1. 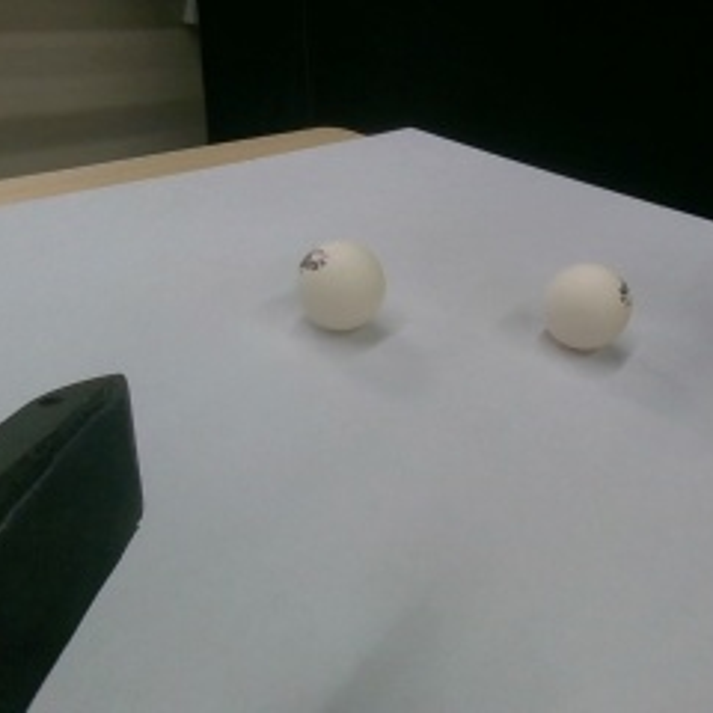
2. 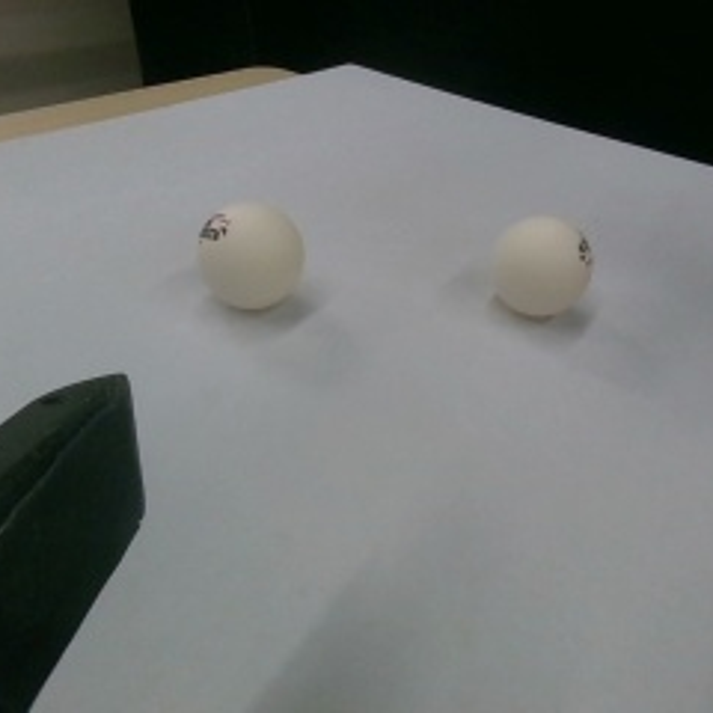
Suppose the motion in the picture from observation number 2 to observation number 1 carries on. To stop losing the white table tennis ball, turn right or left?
Left
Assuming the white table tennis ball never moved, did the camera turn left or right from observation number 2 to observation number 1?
Right
